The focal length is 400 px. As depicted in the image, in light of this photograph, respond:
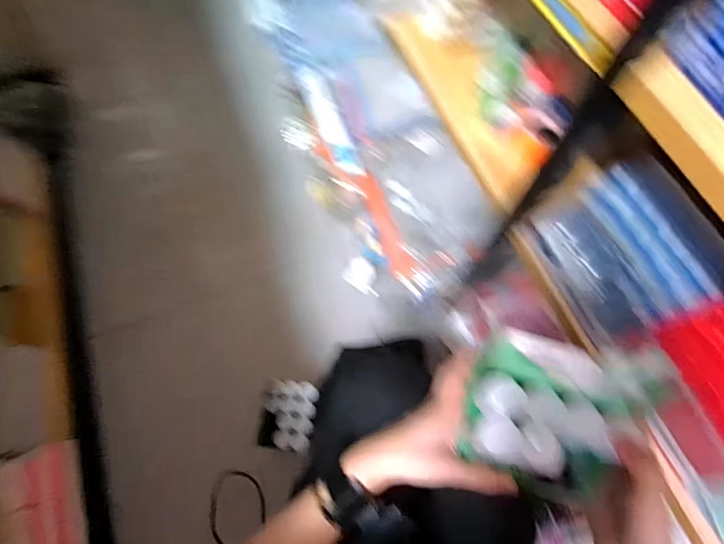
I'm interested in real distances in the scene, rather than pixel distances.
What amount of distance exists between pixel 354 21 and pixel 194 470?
1.186 meters

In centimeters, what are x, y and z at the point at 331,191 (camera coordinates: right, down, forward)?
(-7.8, -21.0, 104.3)

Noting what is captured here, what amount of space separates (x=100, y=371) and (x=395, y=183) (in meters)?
0.792

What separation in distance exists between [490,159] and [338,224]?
0.490 metres

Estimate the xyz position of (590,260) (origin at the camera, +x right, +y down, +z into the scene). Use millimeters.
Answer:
(296, -15, 520)

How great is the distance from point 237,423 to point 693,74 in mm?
1127

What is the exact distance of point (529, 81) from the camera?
60.7cm

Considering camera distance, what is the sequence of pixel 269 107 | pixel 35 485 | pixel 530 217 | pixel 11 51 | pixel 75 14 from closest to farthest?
1. pixel 530 217
2. pixel 35 485
3. pixel 11 51
4. pixel 269 107
5. pixel 75 14

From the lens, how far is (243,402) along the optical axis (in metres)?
1.121

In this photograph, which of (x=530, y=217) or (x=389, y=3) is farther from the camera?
(x=389, y=3)

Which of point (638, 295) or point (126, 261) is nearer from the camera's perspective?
point (638, 295)

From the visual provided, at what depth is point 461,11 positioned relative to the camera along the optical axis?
2.298 ft

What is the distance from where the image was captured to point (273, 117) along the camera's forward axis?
4.498 feet

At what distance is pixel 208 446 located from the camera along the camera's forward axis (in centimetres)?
100.8

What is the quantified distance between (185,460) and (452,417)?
0.828m

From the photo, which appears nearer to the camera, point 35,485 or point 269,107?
point 35,485

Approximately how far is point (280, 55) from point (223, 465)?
42.31 inches

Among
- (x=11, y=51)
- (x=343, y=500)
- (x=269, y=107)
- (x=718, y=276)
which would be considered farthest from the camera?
(x=269, y=107)

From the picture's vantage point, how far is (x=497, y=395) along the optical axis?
318mm

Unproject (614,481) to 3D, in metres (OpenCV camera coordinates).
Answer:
(0.200, 0.165, 0.317)

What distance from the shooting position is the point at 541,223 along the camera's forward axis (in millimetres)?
562

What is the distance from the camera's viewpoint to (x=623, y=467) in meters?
0.304

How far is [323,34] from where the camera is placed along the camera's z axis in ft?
3.588
